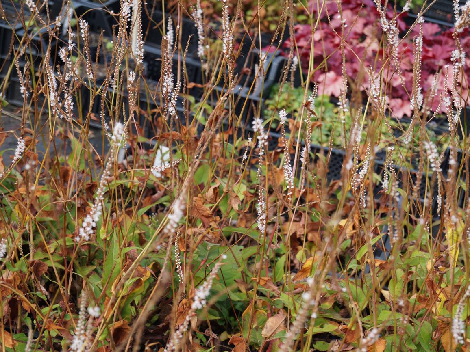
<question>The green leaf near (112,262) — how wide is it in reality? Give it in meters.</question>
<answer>around 0.03 meters</answer>
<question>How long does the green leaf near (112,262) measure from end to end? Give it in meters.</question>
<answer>around 0.12 meters</answer>
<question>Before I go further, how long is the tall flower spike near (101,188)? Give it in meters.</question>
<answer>around 0.19 meters</answer>
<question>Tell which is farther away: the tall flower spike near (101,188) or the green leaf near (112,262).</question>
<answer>the green leaf</answer>
